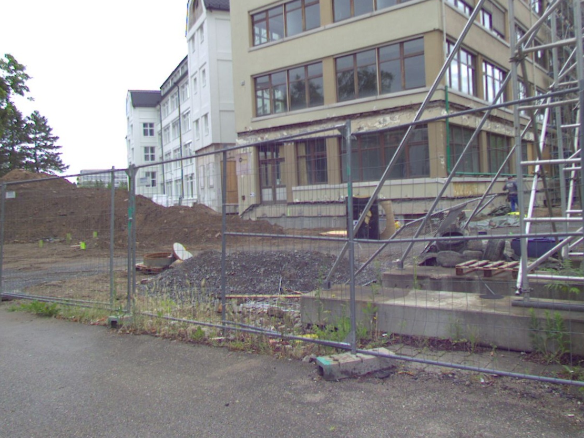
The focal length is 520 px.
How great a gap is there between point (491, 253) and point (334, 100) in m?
21.0

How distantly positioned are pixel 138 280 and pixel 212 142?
3360cm

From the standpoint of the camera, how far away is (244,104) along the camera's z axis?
31.8m

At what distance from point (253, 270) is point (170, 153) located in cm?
7030

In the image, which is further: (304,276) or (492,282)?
(304,276)

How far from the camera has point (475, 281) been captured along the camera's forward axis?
265 inches

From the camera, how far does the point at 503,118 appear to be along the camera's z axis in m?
32.3

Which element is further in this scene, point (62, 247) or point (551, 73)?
point (551, 73)

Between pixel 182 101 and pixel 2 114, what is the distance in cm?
4796

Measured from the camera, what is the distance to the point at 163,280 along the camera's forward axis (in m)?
9.61

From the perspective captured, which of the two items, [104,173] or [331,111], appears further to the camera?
[331,111]

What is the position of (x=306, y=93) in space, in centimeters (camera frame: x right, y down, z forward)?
(79, -690, 2928)

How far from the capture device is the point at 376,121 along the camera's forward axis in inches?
1044

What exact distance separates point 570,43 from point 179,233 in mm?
16942

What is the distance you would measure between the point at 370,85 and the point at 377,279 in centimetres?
3011

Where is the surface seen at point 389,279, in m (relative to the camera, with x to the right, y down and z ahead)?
(1.52, 0.92, 8.33)

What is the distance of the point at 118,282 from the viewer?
10484mm

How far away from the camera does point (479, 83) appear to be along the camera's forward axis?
29.1 m

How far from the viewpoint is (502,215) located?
2369 cm

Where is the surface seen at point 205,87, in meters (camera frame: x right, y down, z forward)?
(-7.54, -11.14, 44.74)

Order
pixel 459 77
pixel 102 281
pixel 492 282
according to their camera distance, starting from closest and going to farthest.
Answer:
1. pixel 492 282
2. pixel 102 281
3. pixel 459 77

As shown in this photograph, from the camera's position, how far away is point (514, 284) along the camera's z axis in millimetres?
6379

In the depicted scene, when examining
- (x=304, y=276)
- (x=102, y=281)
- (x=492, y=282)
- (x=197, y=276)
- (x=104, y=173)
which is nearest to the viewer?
(x=492, y=282)
